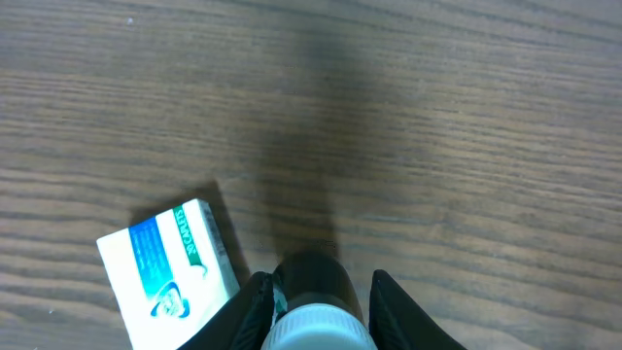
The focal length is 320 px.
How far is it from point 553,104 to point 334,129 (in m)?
0.138

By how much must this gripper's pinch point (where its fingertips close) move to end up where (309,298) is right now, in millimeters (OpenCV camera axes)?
(0, -1, -12)

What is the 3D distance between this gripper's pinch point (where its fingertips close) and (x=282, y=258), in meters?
0.083

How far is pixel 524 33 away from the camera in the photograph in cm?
20.2

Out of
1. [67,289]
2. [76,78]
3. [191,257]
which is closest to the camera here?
[191,257]

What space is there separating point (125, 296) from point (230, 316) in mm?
106

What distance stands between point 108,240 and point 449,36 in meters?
0.227

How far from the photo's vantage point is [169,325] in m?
0.141

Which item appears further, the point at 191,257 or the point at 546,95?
the point at 546,95

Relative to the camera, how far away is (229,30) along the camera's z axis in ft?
0.654

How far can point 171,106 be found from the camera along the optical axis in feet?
0.624

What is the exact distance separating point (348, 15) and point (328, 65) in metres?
0.038

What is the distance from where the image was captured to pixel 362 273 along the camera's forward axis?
175 millimetres

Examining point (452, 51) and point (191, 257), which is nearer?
point (191, 257)

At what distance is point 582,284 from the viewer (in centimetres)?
17.6

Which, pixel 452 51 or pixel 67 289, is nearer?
pixel 67 289

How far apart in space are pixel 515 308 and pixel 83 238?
0.245 m

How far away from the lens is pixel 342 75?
19.6cm

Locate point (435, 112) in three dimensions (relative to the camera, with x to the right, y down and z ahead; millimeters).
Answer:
(74, -39, 192)

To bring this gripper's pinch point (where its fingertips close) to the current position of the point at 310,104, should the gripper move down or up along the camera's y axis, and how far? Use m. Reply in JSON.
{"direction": "up", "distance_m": 0.077}

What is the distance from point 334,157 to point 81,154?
0.491ft

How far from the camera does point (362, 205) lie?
0.182m

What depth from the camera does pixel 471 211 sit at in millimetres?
182

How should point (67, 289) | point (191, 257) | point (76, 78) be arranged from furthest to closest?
1. point (76, 78)
2. point (67, 289)
3. point (191, 257)

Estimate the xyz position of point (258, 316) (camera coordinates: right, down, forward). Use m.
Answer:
(-0.014, 0.035, 0.078)

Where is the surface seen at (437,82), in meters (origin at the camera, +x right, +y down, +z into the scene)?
(0.077, -0.058, 0.196)

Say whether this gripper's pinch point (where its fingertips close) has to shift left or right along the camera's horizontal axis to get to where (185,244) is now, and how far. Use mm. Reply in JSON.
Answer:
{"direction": "left", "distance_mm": 60}
